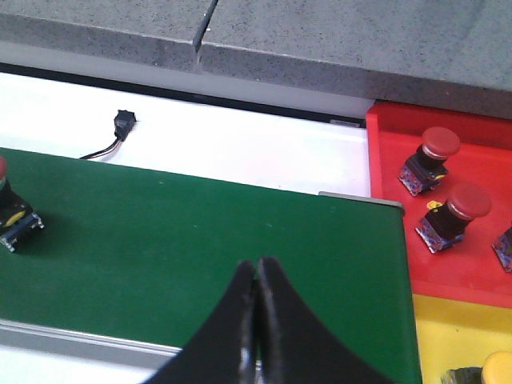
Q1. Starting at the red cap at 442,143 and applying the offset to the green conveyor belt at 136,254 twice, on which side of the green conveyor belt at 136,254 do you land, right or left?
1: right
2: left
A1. 2

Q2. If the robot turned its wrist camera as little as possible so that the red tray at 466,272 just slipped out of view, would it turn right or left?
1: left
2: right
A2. 1

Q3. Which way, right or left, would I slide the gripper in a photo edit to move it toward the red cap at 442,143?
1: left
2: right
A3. 2

